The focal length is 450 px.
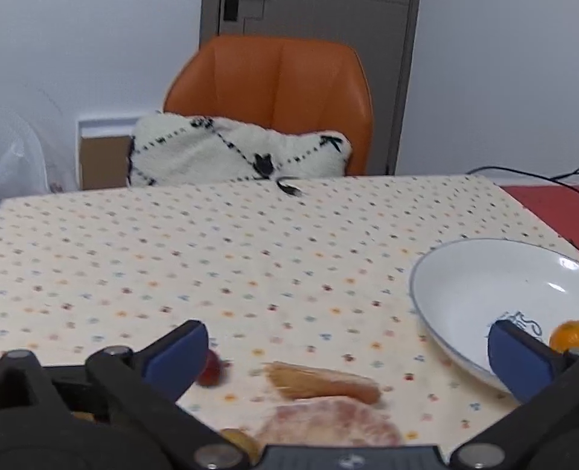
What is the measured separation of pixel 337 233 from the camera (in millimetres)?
490

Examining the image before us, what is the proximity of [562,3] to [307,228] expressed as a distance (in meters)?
1.035

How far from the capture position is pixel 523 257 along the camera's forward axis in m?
0.395

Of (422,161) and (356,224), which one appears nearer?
(356,224)

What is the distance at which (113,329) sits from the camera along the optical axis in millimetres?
333

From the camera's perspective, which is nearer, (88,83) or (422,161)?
(88,83)

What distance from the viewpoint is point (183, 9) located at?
1.520 m

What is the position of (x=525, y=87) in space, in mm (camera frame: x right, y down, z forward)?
(688, -439, 1142)

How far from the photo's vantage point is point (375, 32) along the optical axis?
1711 mm

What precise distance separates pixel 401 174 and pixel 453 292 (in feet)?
5.542

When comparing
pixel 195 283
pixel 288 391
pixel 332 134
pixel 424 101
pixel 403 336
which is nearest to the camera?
pixel 288 391

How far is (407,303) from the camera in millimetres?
381

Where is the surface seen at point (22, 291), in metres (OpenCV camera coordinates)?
(-0.250, 0.053, 0.362)

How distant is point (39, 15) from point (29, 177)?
624mm

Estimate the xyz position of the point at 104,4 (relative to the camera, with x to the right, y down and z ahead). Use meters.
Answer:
(-0.730, -0.849, 1.434)

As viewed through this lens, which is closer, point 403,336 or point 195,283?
point 403,336

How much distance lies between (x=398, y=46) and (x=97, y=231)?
1.664 m

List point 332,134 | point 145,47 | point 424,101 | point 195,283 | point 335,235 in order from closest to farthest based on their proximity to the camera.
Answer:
1. point 195,283
2. point 335,235
3. point 332,134
4. point 145,47
5. point 424,101

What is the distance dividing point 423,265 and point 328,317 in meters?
0.092

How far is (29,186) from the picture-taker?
55.37 inches

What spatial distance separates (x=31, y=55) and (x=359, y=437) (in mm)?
1795

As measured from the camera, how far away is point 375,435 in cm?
24.0

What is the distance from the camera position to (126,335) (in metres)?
0.328
